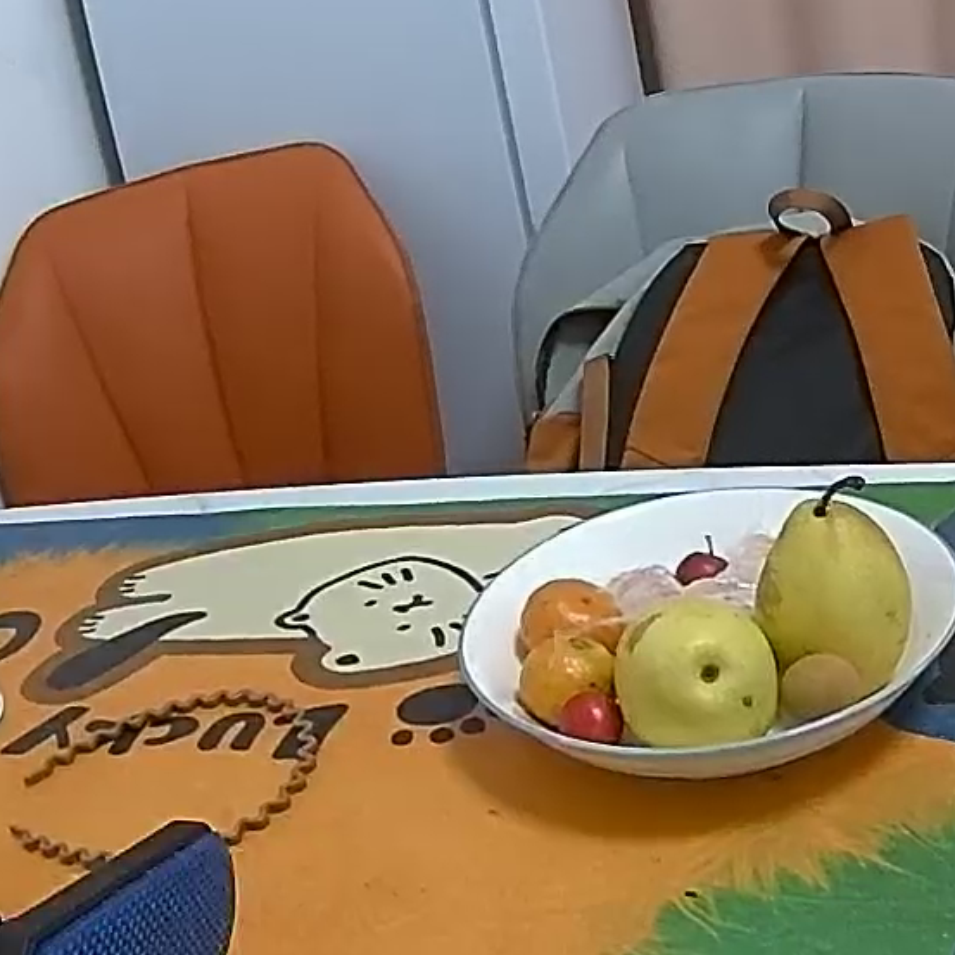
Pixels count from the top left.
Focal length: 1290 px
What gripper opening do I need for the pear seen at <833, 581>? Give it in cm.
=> around 5.9 centimetres
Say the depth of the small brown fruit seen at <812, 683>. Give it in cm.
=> around 45.9 centimetres
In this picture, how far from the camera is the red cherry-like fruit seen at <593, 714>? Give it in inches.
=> around 18.8 inches
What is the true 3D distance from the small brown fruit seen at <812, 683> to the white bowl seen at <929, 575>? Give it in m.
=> around 0.095 metres
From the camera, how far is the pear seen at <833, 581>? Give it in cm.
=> around 46.6 centimetres
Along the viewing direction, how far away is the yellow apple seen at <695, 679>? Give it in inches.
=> around 17.5 inches
